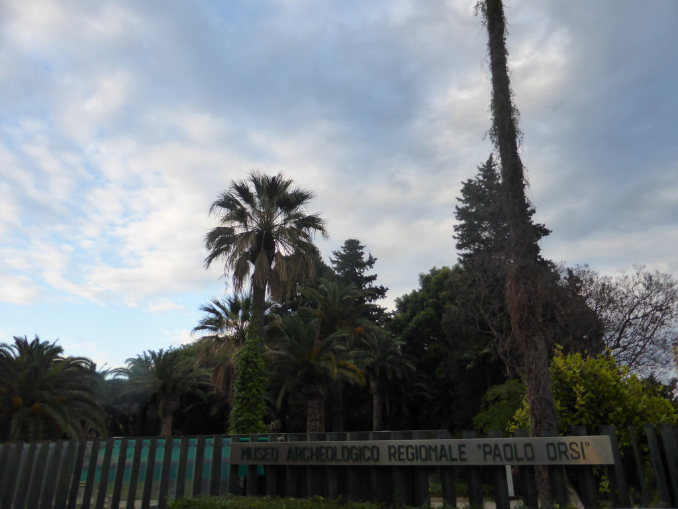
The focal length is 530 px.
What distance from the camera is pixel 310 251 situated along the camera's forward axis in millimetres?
20453

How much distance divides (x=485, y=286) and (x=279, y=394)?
14.2 meters

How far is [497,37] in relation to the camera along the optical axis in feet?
34.3

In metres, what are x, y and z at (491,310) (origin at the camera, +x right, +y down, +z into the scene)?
(9.02, 3.31, 31.38)

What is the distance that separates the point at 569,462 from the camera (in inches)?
232

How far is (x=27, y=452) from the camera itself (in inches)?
438

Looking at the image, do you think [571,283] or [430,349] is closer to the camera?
[571,283]

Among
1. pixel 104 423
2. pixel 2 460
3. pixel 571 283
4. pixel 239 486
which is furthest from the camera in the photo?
pixel 571 283

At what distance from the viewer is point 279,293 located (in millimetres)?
19750

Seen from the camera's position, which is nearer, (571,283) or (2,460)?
(2,460)

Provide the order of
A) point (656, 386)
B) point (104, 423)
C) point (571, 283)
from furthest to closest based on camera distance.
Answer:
point (571, 283) > point (104, 423) > point (656, 386)

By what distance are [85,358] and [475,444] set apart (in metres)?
23.2

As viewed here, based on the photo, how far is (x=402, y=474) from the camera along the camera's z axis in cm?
704

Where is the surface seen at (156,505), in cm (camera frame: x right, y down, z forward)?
(-315, 433, 916)

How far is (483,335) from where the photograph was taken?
35750 mm

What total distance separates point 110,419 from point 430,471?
115 ft

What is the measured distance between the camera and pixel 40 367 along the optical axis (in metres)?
22.5

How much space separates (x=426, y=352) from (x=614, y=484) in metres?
36.9

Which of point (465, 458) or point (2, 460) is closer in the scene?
point (465, 458)

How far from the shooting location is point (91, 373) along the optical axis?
26.5m

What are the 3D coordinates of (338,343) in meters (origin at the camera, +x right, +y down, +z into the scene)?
(-0.02, 4.95, 29.48)

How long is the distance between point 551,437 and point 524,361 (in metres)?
2.79

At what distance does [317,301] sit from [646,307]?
18.6 m
